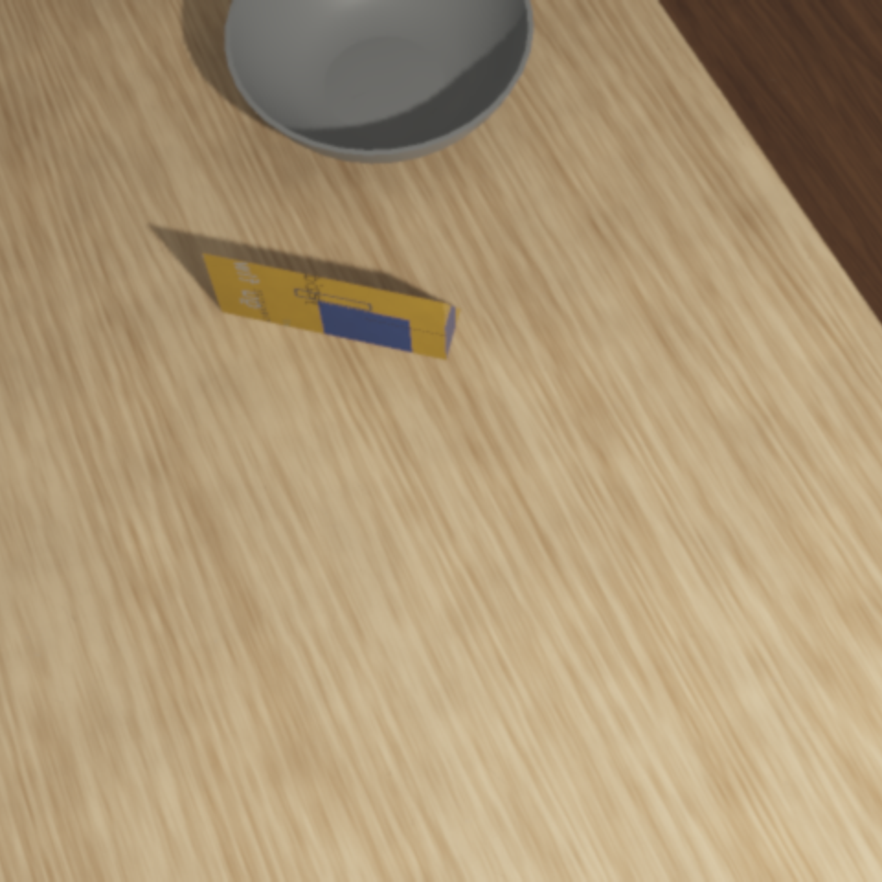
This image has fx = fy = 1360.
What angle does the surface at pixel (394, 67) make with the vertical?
approximately 90 degrees
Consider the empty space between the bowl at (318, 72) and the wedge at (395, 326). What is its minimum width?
approximately 6.5 centimetres
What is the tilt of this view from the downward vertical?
approximately 24 degrees
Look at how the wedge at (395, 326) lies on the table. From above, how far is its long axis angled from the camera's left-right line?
approximately 14 degrees
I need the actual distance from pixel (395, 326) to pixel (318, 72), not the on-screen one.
approximately 19.1 centimetres
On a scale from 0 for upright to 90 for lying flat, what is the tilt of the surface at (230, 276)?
approximately 0 degrees
